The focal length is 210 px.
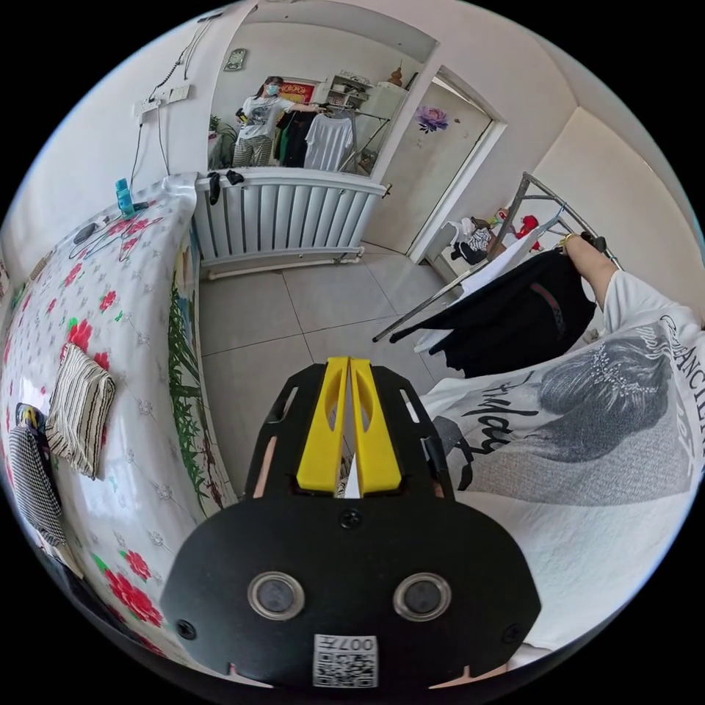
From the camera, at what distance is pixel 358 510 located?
48 mm

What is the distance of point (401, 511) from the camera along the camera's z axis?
0.155 feet

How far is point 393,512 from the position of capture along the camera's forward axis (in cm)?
4.7

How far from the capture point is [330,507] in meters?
0.048

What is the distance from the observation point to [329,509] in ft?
0.158
